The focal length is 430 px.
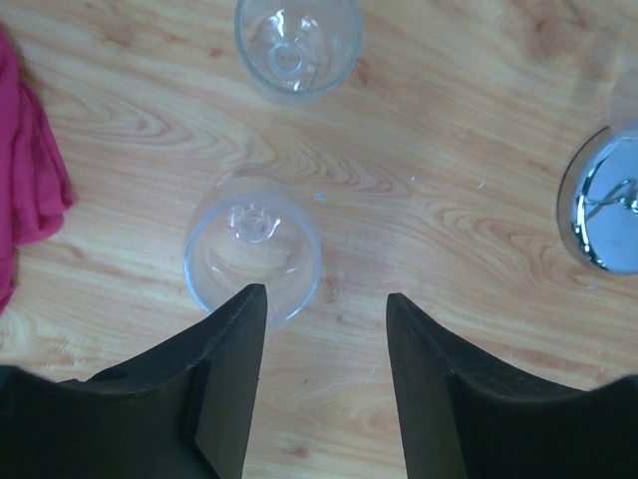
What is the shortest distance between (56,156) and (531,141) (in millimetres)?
390

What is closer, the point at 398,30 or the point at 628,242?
the point at 398,30

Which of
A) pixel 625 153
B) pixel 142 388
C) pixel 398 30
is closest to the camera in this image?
pixel 142 388

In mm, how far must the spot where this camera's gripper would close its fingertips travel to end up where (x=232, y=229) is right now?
222

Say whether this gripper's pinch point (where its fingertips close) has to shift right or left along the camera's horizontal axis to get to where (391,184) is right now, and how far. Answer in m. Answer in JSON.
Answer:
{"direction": "right", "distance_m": 0.060}

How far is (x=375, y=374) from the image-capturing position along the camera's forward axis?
1.332 ft

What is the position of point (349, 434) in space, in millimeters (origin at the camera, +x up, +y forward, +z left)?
(-190, 416, -30)

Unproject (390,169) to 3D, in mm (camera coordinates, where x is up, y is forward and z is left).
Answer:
(59, 365, -61)

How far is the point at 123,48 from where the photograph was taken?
12.45 inches

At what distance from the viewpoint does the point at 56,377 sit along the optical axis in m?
0.362

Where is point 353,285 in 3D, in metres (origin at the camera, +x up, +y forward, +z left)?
(-0.041, 0.383, -0.031)

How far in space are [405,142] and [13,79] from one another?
288mm

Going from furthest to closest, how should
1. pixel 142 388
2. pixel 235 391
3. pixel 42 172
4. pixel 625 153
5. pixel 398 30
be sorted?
pixel 625 153
pixel 398 30
pixel 42 172
pixel 235 391
pixel 142 388

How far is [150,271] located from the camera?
35.4 cm

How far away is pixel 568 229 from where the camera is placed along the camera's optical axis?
15.40 inches

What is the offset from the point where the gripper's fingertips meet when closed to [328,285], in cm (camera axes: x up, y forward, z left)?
(-2.1, 23.1, -0.6)

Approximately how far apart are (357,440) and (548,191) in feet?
0.982

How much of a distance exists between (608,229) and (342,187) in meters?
0.250

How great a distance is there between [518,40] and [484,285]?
0.708ft

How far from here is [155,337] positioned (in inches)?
14.45

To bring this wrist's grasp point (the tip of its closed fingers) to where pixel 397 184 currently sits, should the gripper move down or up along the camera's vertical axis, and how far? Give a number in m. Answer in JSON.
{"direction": "up", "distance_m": 0.067}

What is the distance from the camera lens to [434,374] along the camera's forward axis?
8.1 cm

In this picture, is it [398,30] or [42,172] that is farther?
[398,30]

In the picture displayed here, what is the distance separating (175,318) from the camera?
366mm

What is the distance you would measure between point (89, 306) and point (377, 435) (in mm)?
290

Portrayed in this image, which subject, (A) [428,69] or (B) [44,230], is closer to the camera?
(B) [44,230]

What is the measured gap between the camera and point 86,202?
0.335m
